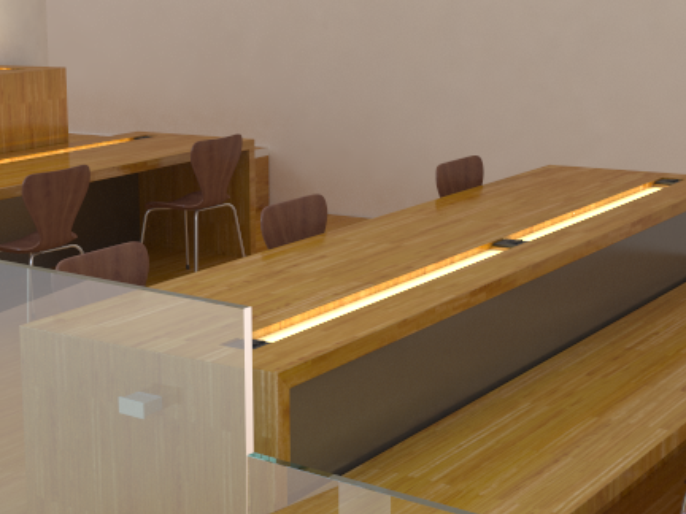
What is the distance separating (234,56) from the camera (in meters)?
8.55

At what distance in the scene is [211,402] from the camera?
3014 millimetres

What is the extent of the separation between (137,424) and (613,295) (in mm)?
2095

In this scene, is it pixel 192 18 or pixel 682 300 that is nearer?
pixel 682 300

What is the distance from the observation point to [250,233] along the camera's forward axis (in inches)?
280

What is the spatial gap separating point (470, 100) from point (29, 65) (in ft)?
7.87

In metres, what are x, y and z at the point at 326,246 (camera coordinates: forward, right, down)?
(4.39, -0.05, -0.03)

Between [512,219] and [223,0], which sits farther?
[223,0]

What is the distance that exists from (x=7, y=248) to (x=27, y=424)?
2.12 metres

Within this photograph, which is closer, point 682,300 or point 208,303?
point 208,303

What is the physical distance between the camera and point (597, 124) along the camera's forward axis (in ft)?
24.4

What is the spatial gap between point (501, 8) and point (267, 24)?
1.50 metres

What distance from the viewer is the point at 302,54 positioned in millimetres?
8294

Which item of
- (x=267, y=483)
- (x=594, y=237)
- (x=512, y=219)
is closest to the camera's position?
(x=267, y=483)

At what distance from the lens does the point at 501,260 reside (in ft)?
13.7

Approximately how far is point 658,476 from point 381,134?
11.4ft

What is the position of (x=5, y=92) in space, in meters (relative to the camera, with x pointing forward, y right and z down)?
(6.59, -1.61, -0.79)

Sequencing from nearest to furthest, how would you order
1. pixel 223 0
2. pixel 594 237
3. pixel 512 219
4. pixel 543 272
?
1. pixel 543 272
2. pixel 594 237
3. pixel 512 219
4. pixel 223 0

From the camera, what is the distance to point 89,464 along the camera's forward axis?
10.8ft

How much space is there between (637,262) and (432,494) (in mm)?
1937

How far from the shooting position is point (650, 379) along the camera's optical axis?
4109mm

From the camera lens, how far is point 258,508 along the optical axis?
2.98m

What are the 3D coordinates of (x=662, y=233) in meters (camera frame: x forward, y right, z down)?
(5.10, 1.11, -0.08)
